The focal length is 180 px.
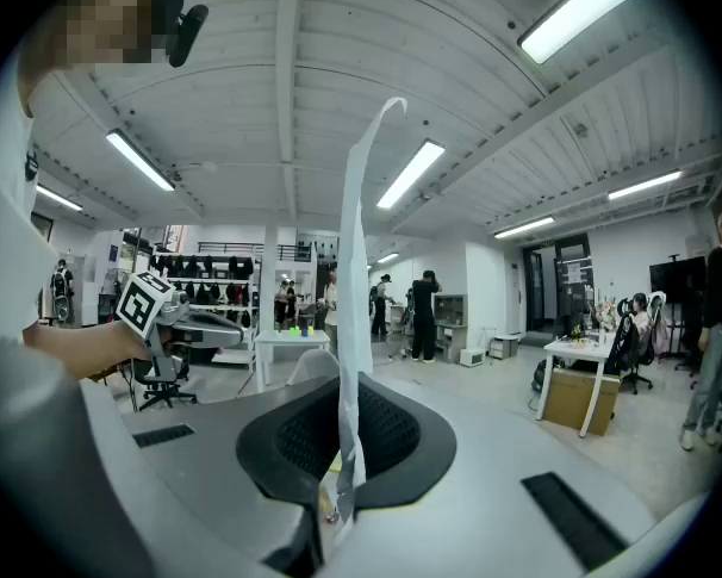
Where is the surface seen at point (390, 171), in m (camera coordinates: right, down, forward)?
(0.399, -1.590, 2.150)

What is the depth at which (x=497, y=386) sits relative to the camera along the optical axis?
2050 millimetres

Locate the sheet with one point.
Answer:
(350, 274)

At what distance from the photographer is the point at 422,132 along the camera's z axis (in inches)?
58.62

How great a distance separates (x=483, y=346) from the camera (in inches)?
130.76

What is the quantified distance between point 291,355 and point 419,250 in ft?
13.615

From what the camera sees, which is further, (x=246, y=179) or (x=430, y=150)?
(x=246, y=179)

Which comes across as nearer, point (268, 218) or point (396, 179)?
point (396, 179)

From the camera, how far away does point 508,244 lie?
13.271 feet

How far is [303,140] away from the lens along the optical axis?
5.231 ft

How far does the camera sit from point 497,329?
358.2 centimetres

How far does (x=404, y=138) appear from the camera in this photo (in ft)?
5.244

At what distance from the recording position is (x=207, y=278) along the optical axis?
2.381 m

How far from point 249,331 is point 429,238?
4.379m

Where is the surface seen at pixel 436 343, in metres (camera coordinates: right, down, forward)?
(1.689, 1.230, 3.787)

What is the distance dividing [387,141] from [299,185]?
58.32 inches

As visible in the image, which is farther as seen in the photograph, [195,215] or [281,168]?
[195,215]

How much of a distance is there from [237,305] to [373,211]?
2.956m
